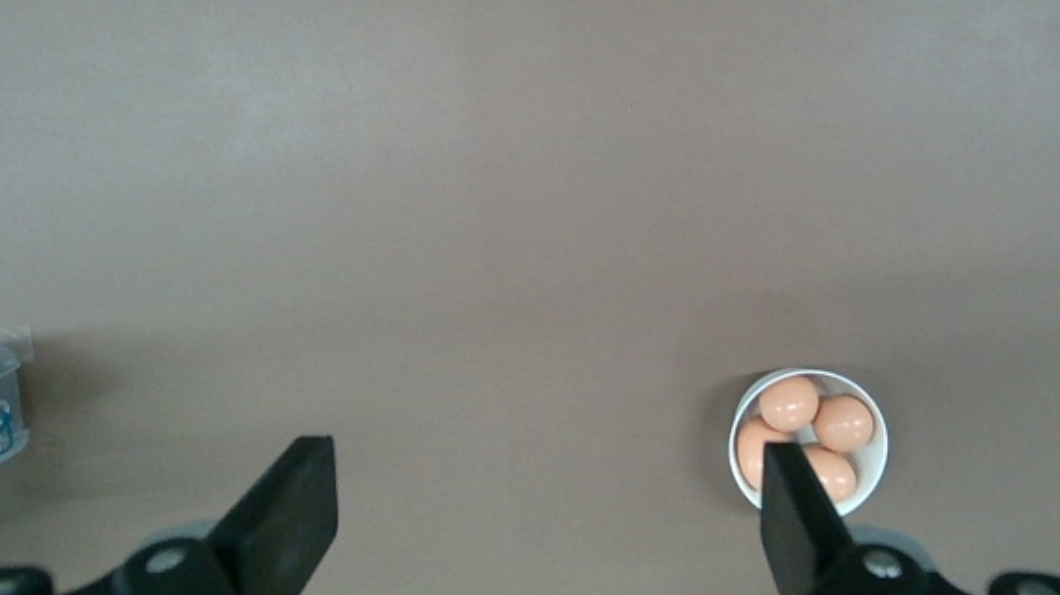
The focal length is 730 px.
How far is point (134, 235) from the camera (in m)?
0.580
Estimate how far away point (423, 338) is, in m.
0.580
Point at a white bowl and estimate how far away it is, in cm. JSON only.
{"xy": [867, 460], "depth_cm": 53.3}
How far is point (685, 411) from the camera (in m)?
0.579
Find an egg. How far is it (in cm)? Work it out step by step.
Location: (788, 404)
Endpoints: (762, 414), (818, 396)
Size in pixels = √((818 − 762)² + (414 − 396)²) = 59 px
Physical size ≈ 4.3 cm
Distance = focal length × physical size ÷ size in pixels = 730 × 4.3 ÷ 59 = 53.2 cm
